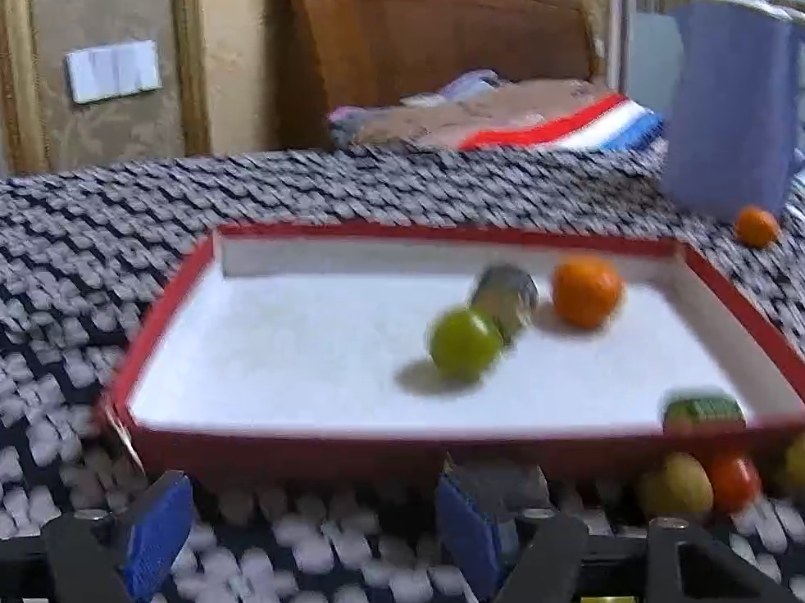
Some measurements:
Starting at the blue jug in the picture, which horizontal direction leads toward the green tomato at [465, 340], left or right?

left

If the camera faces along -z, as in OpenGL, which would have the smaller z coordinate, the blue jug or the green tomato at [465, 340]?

the blue jug

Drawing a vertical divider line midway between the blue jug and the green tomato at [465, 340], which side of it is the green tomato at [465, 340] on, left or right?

left

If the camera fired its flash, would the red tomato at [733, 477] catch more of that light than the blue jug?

yes

